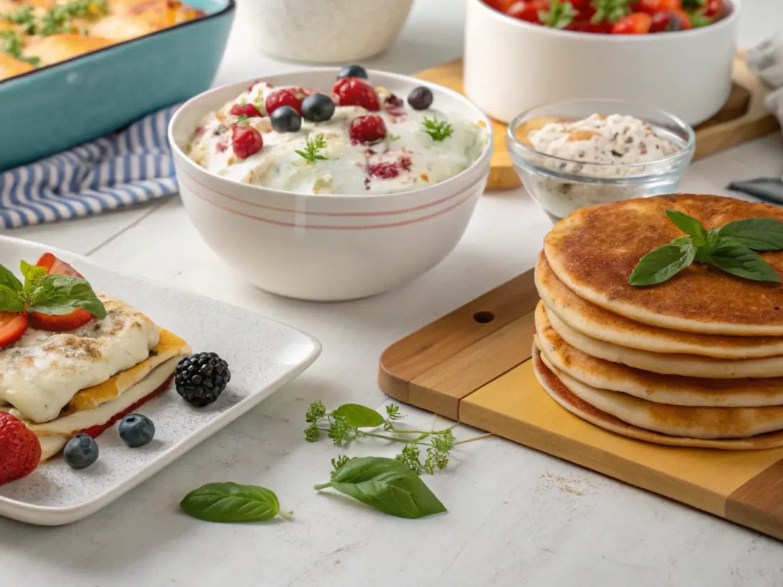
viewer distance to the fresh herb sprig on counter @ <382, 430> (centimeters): 82
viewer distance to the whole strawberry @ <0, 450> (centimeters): 75
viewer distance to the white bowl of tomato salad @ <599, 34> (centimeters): 104
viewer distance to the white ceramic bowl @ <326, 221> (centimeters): 86
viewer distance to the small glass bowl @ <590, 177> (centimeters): 95
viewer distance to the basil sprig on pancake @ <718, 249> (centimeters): 80
